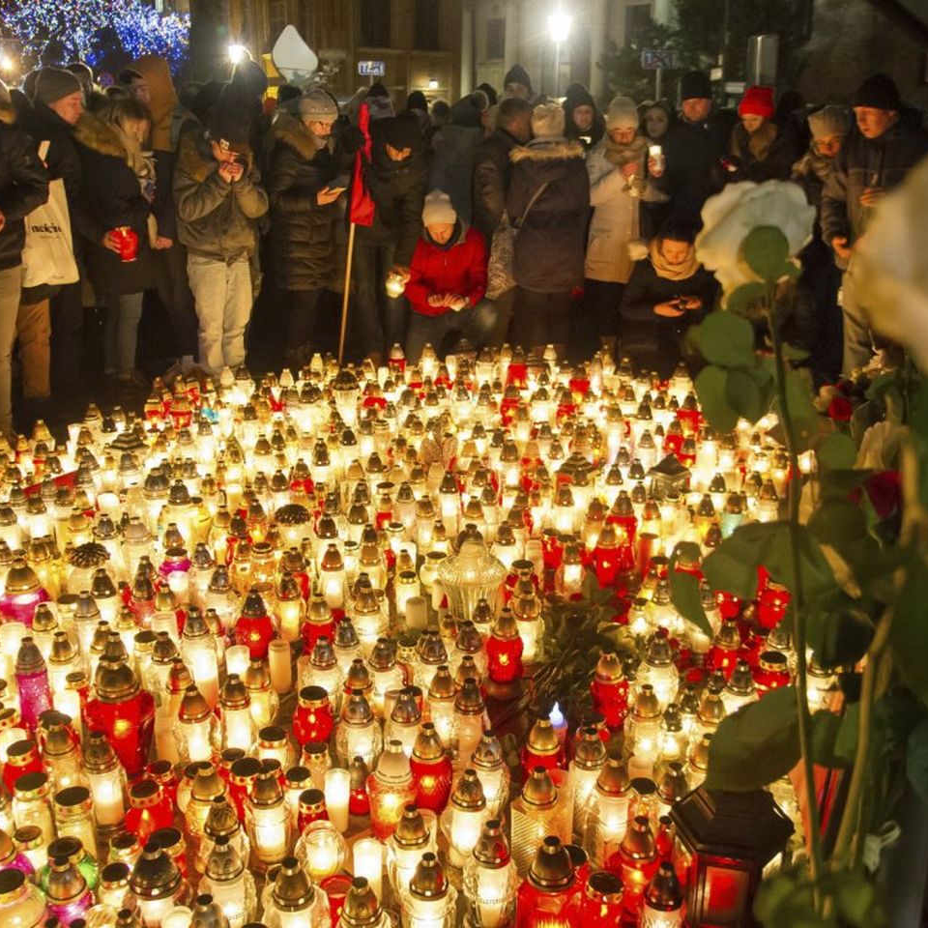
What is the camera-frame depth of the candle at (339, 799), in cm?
243.9
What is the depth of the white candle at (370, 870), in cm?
219.5
